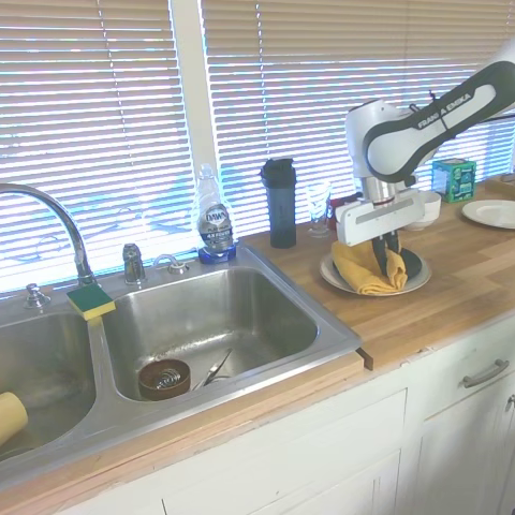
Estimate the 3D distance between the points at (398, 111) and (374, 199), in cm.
16.4
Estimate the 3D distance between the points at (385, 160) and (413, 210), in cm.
23.4
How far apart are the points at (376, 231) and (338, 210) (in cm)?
9.2
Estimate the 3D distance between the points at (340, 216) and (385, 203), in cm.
9.3
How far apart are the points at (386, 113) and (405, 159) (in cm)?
14.1
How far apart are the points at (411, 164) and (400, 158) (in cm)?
2.0
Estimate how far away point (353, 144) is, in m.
0.797
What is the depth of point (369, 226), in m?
0.849
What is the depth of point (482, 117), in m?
0.607
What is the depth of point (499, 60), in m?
0.586
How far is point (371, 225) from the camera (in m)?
0.851
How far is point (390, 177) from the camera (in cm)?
69.8
